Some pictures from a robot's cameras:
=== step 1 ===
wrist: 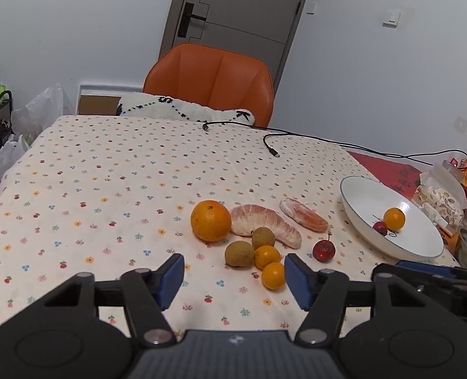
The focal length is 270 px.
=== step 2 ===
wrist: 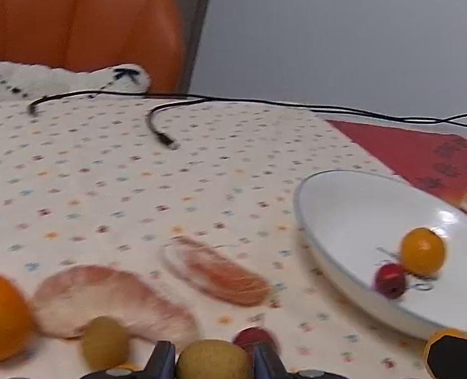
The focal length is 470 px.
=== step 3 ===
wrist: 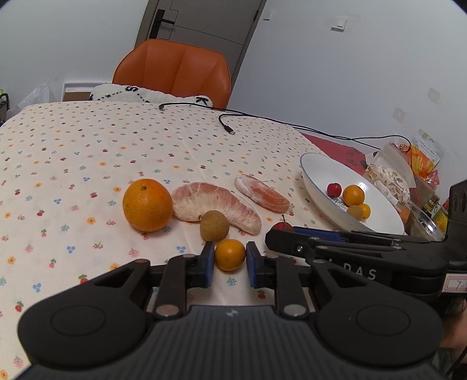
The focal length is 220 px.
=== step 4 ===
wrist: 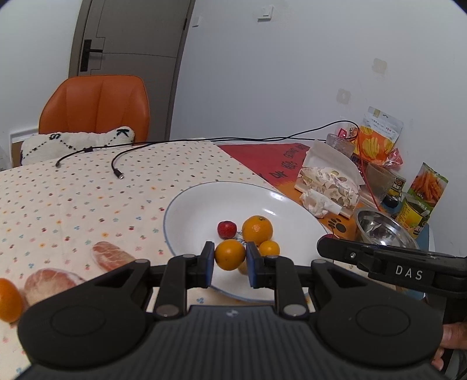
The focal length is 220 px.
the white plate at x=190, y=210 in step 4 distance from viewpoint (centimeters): 27.2
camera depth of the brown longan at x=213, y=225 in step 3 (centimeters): 17.2
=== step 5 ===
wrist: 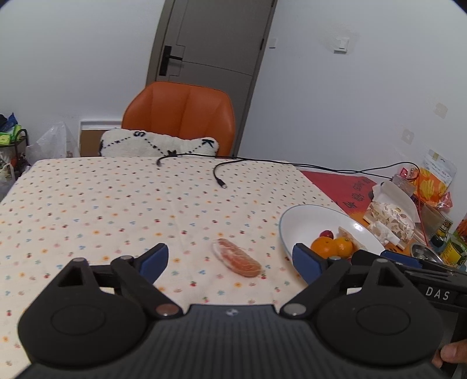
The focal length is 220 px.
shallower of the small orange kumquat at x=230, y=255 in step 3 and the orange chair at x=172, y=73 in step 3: small orange kumquat
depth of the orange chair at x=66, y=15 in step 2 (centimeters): 85.0
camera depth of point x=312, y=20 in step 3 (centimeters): 95.2
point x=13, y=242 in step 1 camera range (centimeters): 18.3
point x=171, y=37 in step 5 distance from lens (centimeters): 121.1
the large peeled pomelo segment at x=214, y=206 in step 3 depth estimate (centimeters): 19.7
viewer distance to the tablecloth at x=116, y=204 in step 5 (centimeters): 30.8
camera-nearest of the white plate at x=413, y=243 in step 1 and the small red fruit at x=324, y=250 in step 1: small red fruit
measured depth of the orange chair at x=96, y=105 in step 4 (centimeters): 68.0
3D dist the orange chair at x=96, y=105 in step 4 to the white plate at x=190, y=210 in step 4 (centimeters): 73.4
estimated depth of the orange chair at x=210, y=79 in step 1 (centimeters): 93.9
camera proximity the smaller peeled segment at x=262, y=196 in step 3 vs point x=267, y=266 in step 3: point x=267, y=266 in step 3
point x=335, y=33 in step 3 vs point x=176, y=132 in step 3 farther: point x=335, y=33 in step 3
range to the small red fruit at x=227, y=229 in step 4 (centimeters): 25.9
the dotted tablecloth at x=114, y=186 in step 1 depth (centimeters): 30.0
